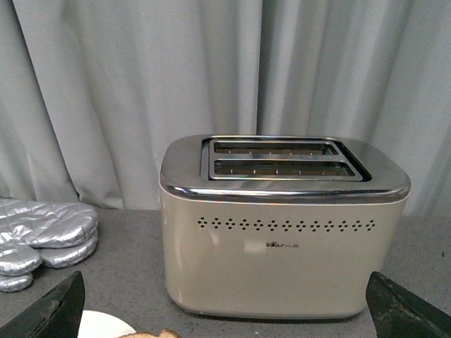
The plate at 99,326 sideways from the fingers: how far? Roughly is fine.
Left 11 centimeters.

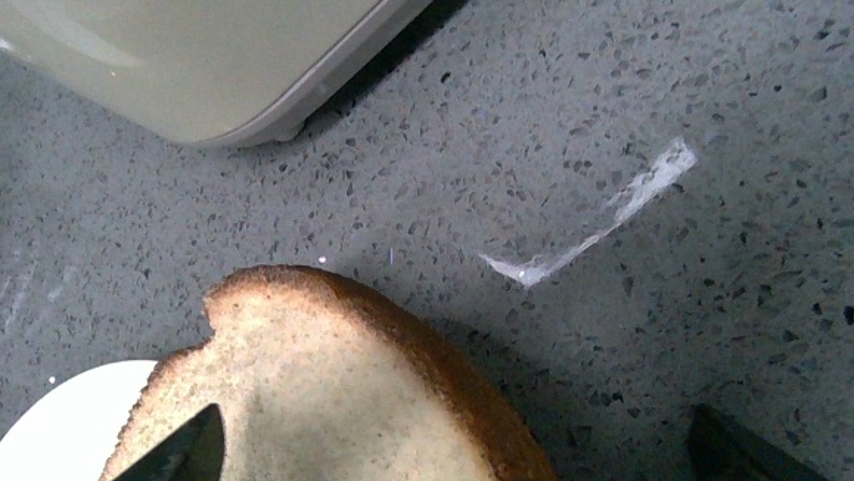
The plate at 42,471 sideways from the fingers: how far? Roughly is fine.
Left 12 centimeters.

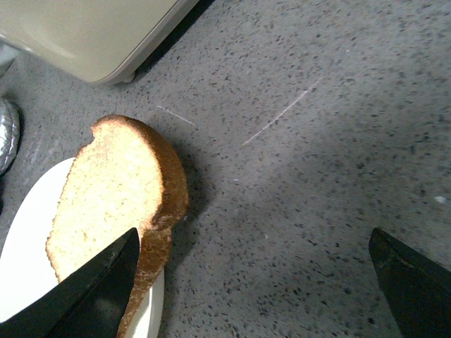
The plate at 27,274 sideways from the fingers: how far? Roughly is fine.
Left 18 centimeters.

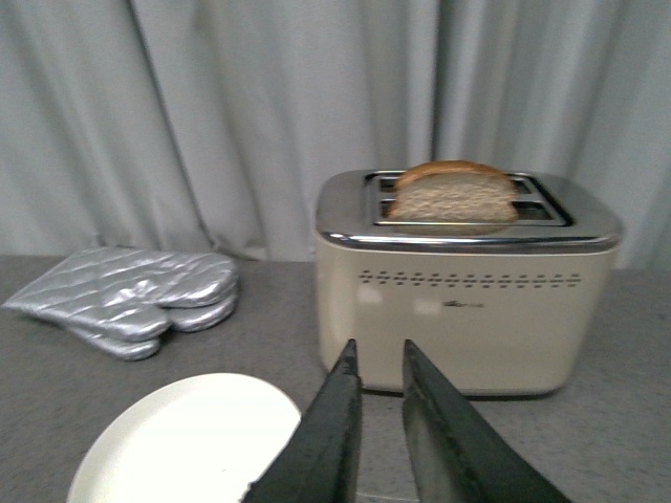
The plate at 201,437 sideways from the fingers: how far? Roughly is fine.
Left 13 centimeters.

